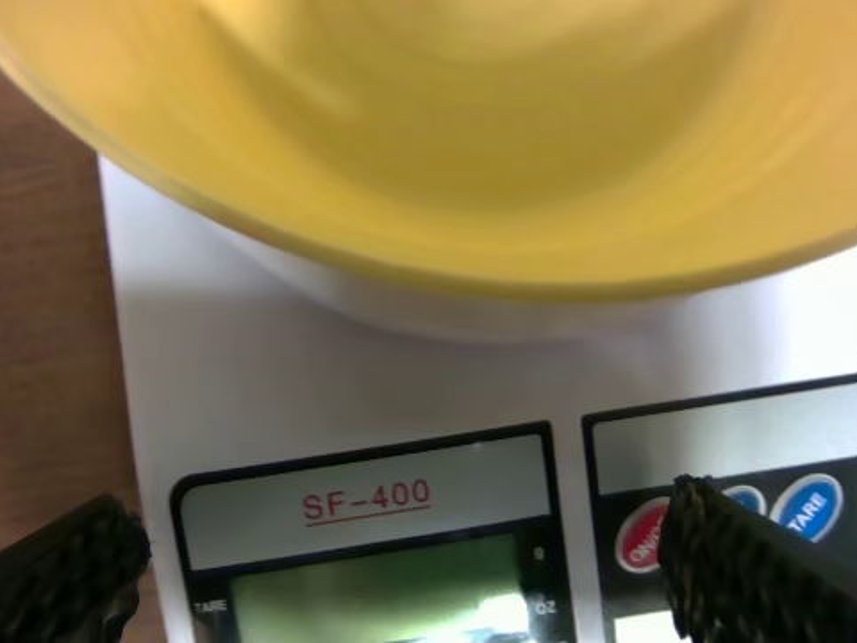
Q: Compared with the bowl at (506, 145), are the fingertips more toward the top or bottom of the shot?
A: Bottom
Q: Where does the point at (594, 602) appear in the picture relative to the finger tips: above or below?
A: Below
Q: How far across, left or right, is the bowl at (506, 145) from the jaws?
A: Right by 0.6 in
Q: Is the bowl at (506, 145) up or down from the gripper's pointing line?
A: Up
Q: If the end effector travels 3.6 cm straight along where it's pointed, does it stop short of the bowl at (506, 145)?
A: No
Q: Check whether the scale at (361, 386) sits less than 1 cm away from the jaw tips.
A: No
